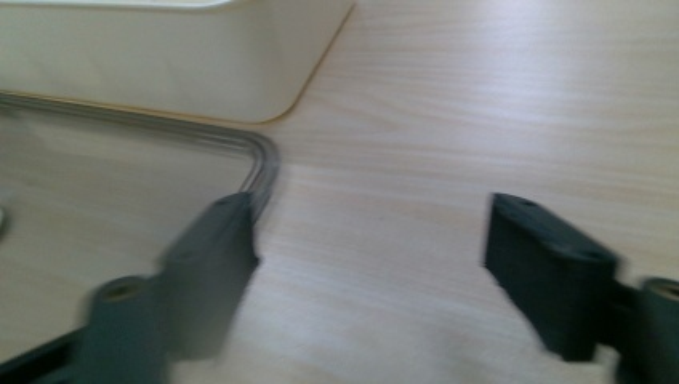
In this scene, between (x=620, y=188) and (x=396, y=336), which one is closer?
(x=396, y=336)

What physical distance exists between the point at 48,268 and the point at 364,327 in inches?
6.27

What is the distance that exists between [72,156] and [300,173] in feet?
0.511

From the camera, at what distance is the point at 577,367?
0.114m

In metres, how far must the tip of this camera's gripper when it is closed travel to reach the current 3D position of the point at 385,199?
0.059

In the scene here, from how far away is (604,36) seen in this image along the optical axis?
0.225 metres

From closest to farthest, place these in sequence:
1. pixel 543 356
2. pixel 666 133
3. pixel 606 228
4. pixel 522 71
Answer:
pixel 543 356 → pixel 606 228 → pixel 666 133 → pixel 522 71

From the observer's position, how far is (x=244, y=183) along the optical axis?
7.40 inches

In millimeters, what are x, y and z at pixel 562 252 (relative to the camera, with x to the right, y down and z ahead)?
(43, 12, 67)

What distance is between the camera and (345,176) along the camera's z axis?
182mm

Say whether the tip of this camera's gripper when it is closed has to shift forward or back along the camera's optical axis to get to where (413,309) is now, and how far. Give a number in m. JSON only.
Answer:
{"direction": "forward", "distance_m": 0.022}

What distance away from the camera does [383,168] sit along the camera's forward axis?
182 millimetres

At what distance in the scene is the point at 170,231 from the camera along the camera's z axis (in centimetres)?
17.5

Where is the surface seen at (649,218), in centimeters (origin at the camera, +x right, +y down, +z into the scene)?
(13.0, 1.1, 14.4)

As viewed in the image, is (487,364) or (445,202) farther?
(445,202)

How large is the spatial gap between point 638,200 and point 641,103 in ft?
0.233

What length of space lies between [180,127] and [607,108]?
0.251 meters

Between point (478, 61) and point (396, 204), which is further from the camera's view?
point (478, 61)

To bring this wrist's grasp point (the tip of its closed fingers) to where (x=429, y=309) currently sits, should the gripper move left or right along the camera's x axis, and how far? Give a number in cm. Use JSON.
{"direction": "right", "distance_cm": 2.6}

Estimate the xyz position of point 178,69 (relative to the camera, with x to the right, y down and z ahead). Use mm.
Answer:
(-88, -67, 191)

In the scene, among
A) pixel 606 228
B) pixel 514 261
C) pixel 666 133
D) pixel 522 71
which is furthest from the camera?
pixel 522 71

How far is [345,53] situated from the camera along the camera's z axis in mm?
254

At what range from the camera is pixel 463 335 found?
0.127 metres

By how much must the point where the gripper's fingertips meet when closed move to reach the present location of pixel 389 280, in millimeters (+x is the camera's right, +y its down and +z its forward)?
(12, 30, 31)

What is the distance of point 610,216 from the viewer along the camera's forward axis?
0.483ft

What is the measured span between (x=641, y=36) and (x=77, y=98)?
38.5 cm

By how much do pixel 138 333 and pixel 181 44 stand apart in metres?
0.162
